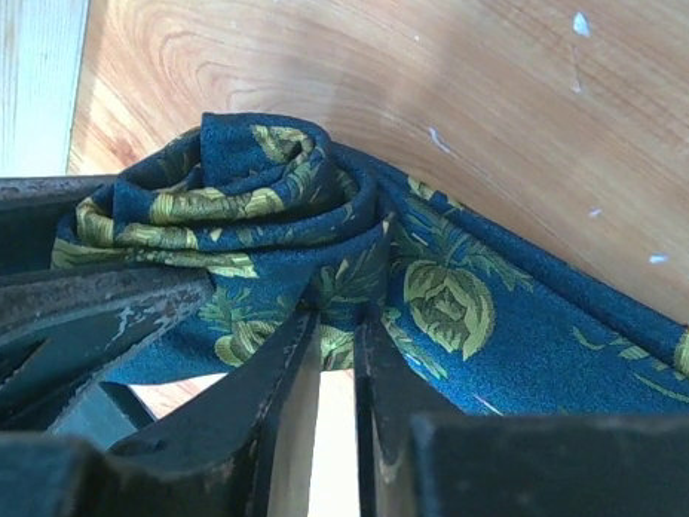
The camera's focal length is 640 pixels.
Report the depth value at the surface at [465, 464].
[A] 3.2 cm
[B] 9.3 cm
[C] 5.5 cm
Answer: A
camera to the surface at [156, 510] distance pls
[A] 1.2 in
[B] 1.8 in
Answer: B
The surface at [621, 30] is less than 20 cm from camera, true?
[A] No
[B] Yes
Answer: B
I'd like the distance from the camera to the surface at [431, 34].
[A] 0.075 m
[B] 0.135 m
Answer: B
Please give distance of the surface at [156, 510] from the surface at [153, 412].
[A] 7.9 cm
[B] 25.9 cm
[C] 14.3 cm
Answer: B
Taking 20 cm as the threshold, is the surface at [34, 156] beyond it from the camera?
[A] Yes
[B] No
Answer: A
